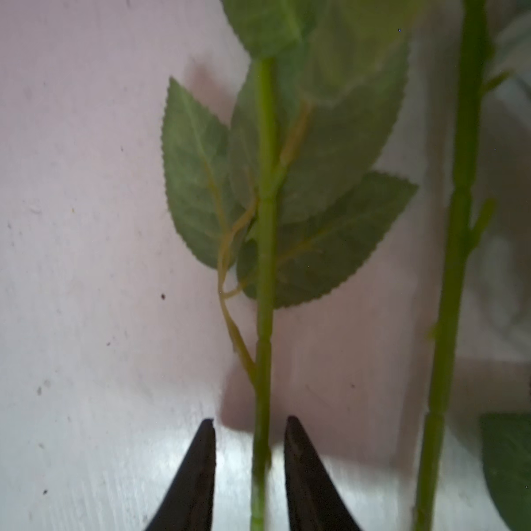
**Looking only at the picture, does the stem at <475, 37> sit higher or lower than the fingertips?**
higher

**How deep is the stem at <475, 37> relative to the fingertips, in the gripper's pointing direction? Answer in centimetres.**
2.6

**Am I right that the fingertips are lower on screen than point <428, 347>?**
yes

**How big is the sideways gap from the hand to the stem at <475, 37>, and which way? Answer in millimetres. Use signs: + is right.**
+58

